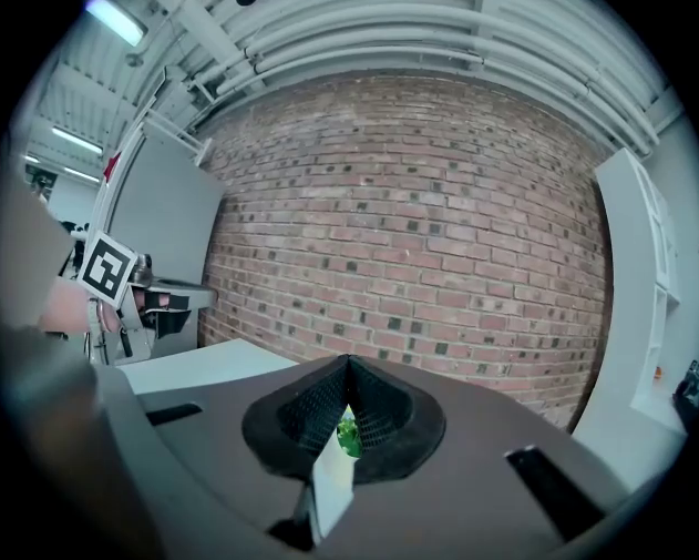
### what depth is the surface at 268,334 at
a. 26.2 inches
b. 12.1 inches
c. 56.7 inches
a

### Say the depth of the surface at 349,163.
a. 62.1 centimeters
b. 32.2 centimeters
a

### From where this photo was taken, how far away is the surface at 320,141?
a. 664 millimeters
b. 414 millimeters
a

